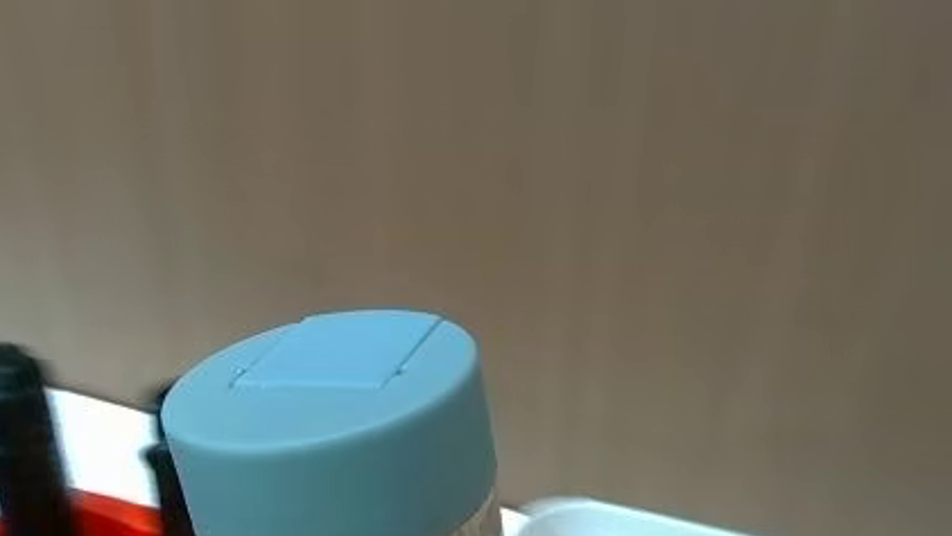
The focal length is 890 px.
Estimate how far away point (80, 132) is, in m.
0.545
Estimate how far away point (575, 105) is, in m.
0.414
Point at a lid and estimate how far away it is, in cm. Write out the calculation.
Position in the image: (331, 439)
Opposite edges: (184, 484), (485, 402)
Size in pixels = √((485 - 184)² + (484 - 402)²) = 312 px
Physical size ≈ 4.2 cm
Depth = focal length × physical size / size in pixels = 890 × 4.2 / 312 = 12.0 cm
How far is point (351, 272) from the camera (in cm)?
51.0
